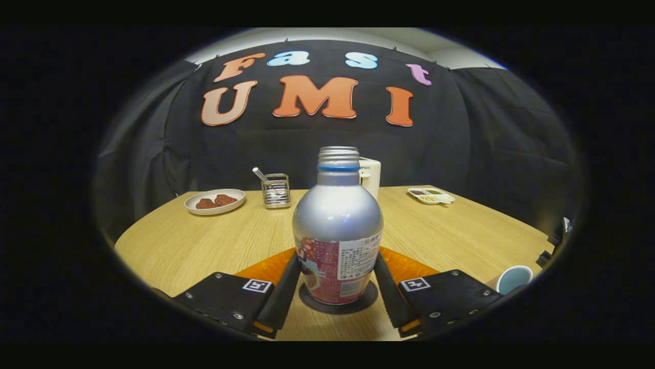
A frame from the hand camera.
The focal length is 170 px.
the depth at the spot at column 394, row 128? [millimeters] 596 millimeters
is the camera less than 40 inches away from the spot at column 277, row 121 yes
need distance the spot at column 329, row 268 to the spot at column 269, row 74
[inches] 28.5 inches
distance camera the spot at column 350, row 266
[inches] 4.0 inches
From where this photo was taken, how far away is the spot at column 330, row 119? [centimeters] 55.7 centimeters
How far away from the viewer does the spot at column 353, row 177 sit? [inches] 4.2 inches
